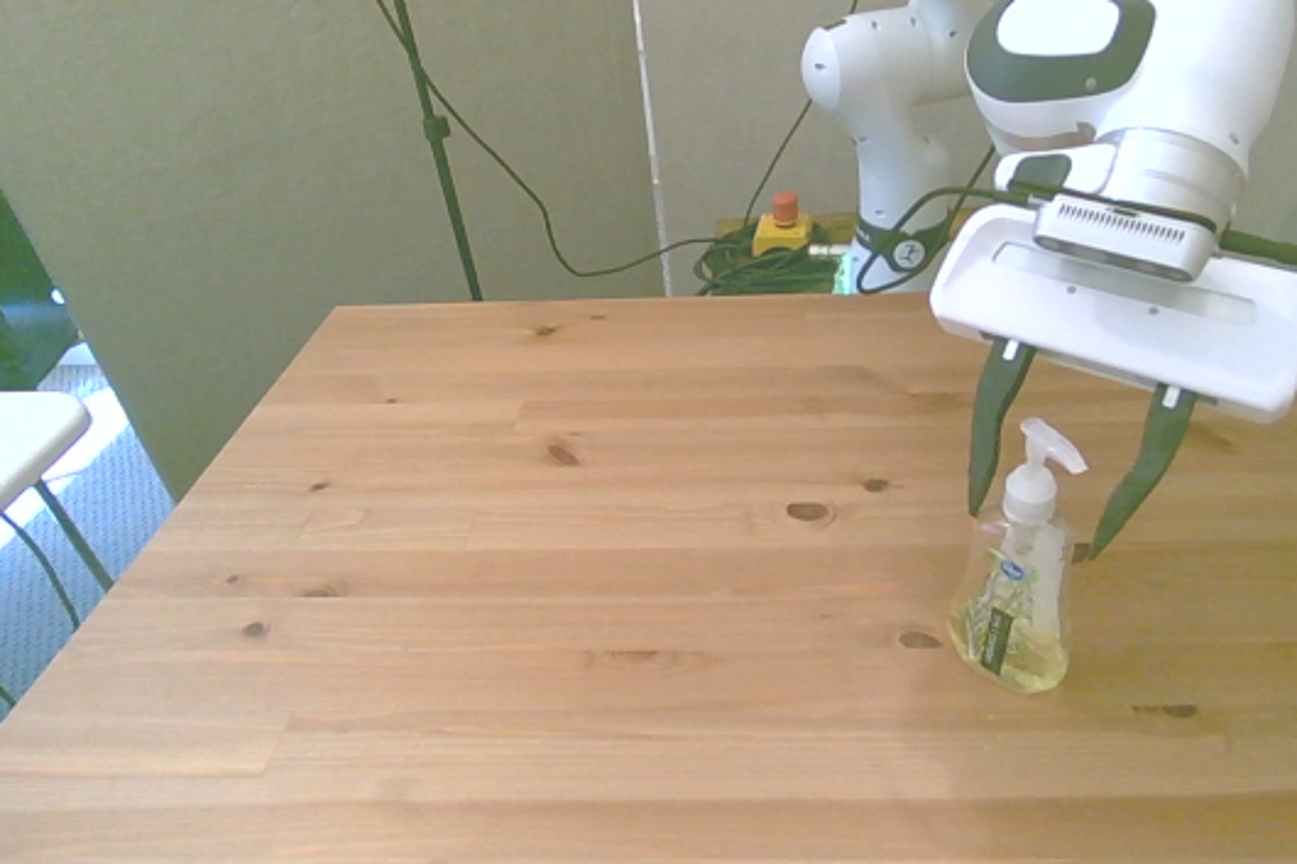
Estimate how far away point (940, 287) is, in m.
0.565
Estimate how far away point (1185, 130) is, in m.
0.511
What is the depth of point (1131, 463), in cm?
50.5
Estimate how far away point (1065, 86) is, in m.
0.544
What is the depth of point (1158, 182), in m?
0.508
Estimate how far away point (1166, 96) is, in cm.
52.4
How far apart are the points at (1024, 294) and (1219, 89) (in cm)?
14.8
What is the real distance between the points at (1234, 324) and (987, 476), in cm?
15.0
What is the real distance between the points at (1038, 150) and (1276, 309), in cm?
17.8
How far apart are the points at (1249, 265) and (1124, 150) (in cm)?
8.9
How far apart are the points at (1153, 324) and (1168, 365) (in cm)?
2.4
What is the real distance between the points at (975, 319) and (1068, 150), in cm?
13.4
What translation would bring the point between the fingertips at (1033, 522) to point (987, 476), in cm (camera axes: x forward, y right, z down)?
1.1, -2.3, -2.4
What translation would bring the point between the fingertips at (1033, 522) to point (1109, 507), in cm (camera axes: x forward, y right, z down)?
-2.3, 3.3, -1.1
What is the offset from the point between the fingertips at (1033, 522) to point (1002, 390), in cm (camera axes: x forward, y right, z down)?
1.6, -1.3, -7.2
